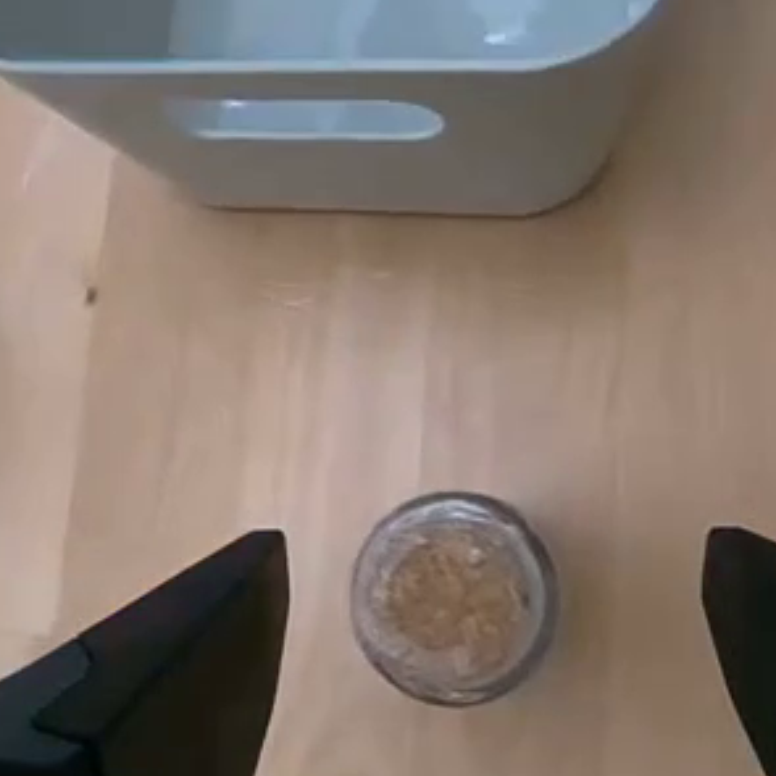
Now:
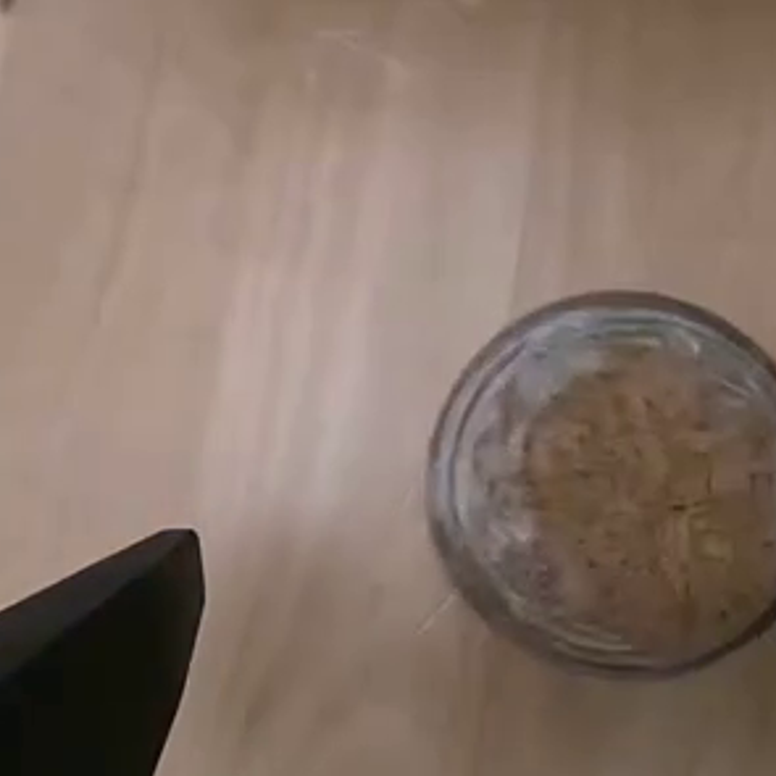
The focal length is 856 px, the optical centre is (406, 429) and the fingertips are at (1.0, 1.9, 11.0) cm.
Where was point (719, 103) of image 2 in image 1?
[546, 328]
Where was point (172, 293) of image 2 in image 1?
[205, 479]
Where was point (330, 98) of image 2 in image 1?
[296, 343]
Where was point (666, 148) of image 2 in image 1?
[513, 359]
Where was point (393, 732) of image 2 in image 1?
[366, 758]
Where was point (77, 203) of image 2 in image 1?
[142, 425]
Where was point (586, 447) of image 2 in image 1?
[420, 585]
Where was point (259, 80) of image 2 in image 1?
[250, 334]
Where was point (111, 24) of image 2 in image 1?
[157, 307]
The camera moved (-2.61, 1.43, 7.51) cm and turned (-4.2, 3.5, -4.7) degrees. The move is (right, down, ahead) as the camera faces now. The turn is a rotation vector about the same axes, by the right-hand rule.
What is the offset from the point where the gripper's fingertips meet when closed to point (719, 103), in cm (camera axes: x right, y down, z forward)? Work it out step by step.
Same point in image 1: (546, 328)
Lens distortion: small
Corrected for the turn = (546, 328) rotated by (4.2, -3.5, 4.7) degrees = (504, 275)
Parallax in x = 504 - 719 = -215 px
Pixels from centre = 504 - 406 = 98 px
Depth = (focal length * move right - pixels from centre * move ahead) / parallax = (856 * (-2.61) - 98 * 7.51) / (-215) = (-2234.16 - 735.98) / (-215) = -2970.14 / (-215) = 13.8 cm
Right of the camera = (x - centre x) * depth / focal length = (719 - 406) * 13.8 / 856 = 5.0 cm
Down from the camera = (y - centre y) * depth / focal length = (103 - 429) * 13.8 / 856 = -5.3 cm
Offset = (right, down, depth) - fingertips = (5.0, -5.3, 13.8) - (1.0, 1.9, 11.0) = (4.0, -7.2, 2.8) cm
Would the fingertips close on that exact spot? no
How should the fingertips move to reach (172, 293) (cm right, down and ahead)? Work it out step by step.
Same point in image 1: (205, 479)
Lens distortion: small
Corrected for the turn = (205, 479) rotated by (4.2, -3.5, 4.7) degrees = (148, 397)
Parallax in y = 397 - 293 = 104 px
Pixels from centre = 397 - 429 = -32 px
Depth = (focal length * move down - pixels from centre * move ahead) / parallax = (856 * 1.43 - (-32) * 7.51) / 104 = (1224.08 - (-240.32)) / 104 = 1464.4 / 104 = 14.1 cm
Right of the camera = (x - centre x) * depth / focal length = (172 - 406) * 14.1 / 856 = -3.9 cm
Down from the camera = (y - centre y) * depth / focal length = (293 - 429) * 14.1 / 856 = -2.2 cm
Offset = (right, down, depth) - fingertips = (-3.9, -2.2, 14.1) - (1.0, 1.9, 11.0) = (-4.9, -4.1, 3.1) cm
Would the fingertips close on that exact spot? no
